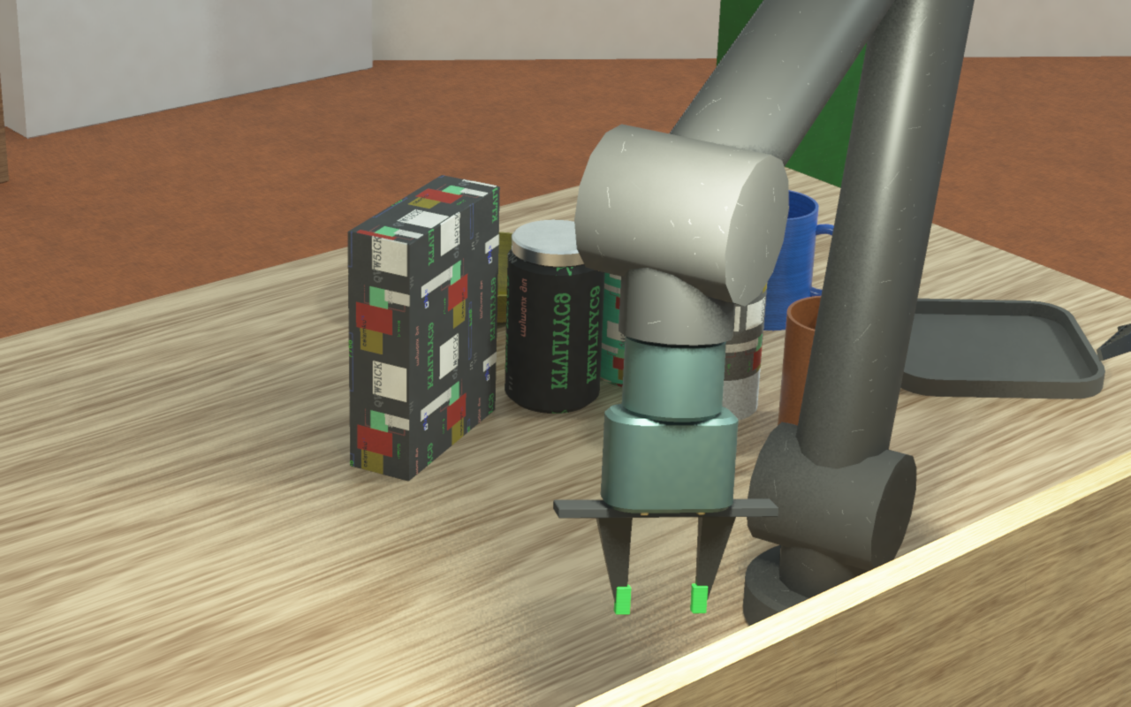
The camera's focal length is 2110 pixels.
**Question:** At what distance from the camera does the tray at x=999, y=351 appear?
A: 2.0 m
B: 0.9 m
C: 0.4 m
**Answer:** A

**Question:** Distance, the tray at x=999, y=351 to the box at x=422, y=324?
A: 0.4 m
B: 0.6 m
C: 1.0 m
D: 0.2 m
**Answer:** B

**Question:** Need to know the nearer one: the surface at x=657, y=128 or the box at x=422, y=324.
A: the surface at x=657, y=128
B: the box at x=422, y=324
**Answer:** B

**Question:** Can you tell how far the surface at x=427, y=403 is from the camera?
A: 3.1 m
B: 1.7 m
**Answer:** B

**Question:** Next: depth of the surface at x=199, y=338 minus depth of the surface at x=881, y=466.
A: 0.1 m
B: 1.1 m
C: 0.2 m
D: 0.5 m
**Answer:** D

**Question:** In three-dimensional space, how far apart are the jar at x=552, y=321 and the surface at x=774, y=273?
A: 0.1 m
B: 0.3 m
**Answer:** B

